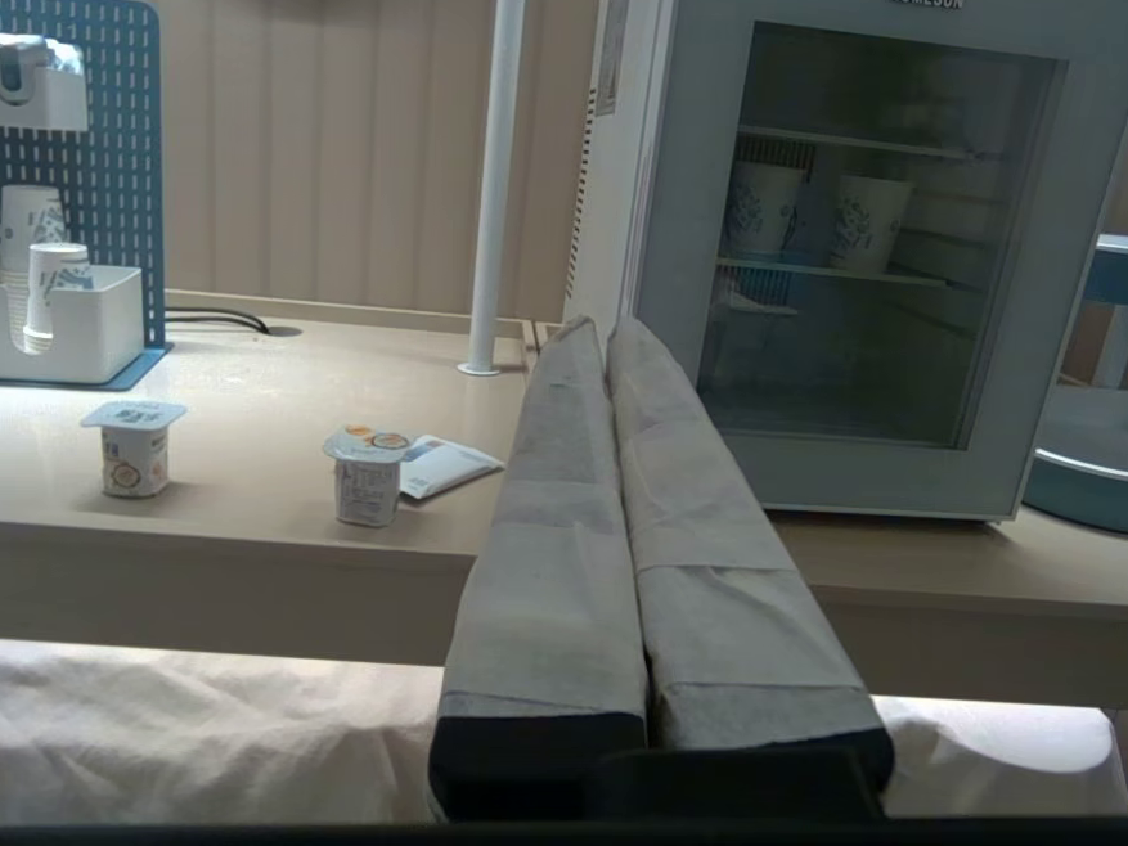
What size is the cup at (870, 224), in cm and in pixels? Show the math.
Actual size: about 7.8 cm
Edge pixels: (863, 273), (877, 179)
Apparent size = sqrt((877 - 863)^2 + (273 - 179)^2) = 95 px
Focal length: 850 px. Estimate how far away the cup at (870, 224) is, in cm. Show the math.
Distance from the camera = focal length * actual size / apparent size = 850 * 7.8 / 95 = 69.8 cm
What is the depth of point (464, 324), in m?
1.260
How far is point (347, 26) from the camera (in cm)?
115.0
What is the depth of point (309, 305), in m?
1.255
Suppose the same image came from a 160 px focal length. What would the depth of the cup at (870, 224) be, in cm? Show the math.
Distance from the camera = focal length * actual size / apparent size = 160 * 7.8 / 95 = 13.1 cm
